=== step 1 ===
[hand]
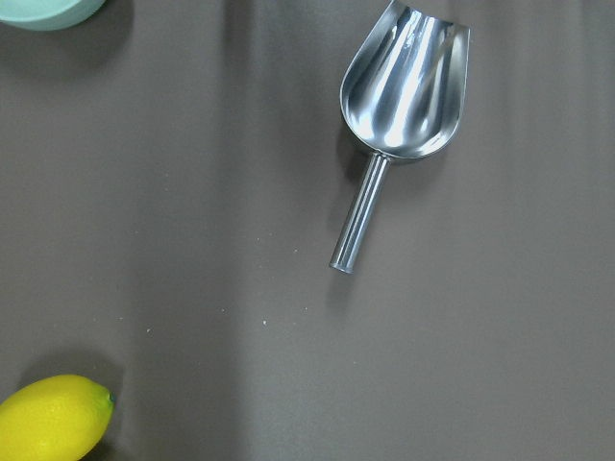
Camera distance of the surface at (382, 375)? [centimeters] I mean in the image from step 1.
Somewhere near 38cm.
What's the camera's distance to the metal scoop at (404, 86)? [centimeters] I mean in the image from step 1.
I'd say 37cm.
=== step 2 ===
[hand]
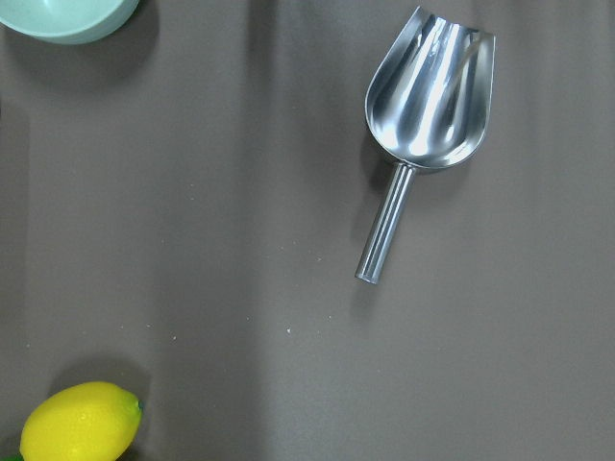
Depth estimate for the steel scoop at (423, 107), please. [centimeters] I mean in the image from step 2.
Roughly 36cm.
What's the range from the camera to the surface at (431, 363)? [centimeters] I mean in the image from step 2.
It's 38cm away.
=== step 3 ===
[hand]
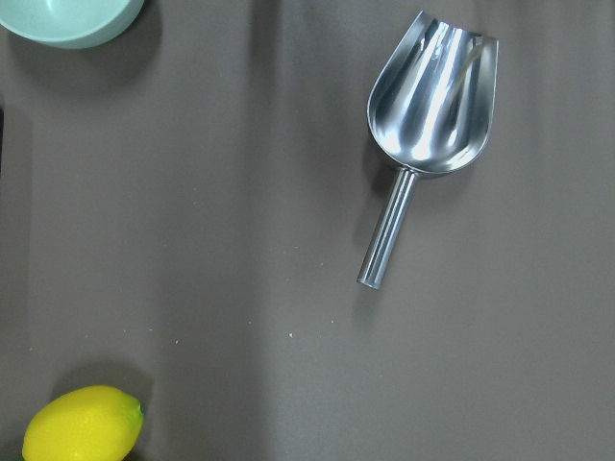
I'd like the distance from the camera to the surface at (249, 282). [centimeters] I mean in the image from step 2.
The depth is 38cm.
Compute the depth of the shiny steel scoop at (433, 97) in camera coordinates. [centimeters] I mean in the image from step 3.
37cm from the camera.
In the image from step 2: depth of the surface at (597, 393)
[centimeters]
That's 38cm.
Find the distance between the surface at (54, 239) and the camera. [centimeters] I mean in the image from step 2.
It's roughly 38cm from the lens.
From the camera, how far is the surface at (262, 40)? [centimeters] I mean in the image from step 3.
Somewhere near 39cm.
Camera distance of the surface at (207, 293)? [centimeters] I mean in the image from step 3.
It's roughly 38cm from the lens.
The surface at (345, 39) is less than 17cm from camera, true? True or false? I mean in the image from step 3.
false
